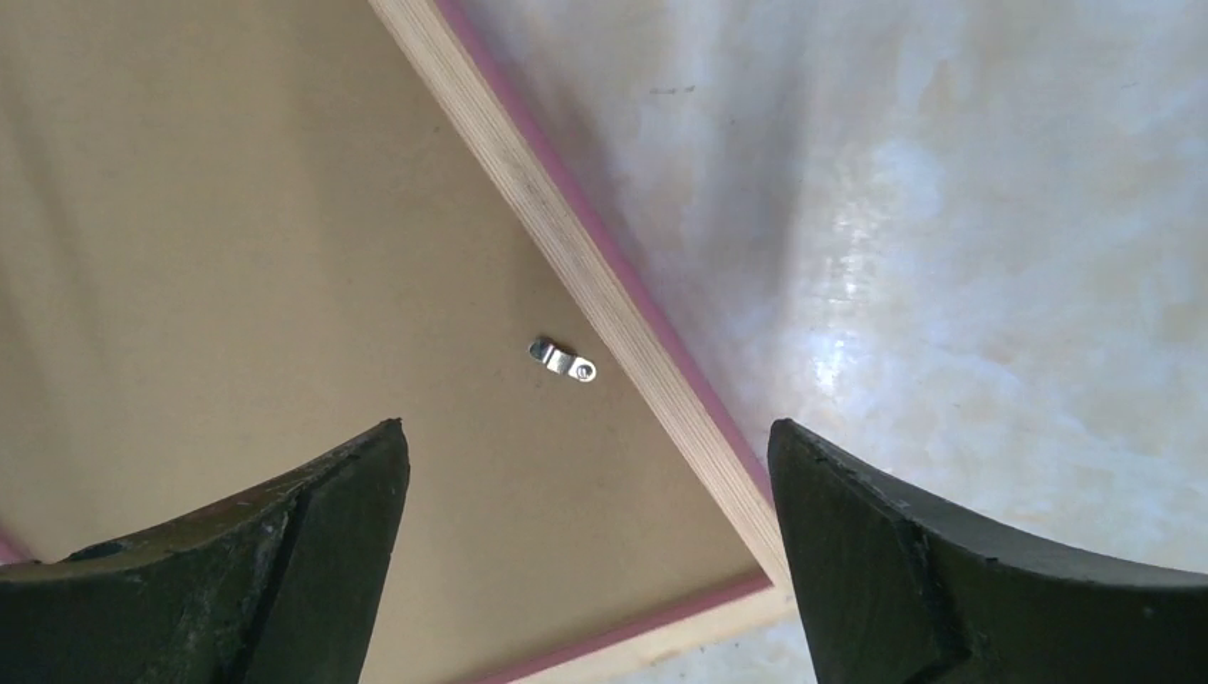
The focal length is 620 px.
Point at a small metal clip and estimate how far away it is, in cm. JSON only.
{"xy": [556, 356], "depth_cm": 21.3}
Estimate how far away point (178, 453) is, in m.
0.261
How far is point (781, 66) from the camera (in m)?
0.173
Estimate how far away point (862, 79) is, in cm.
17.0
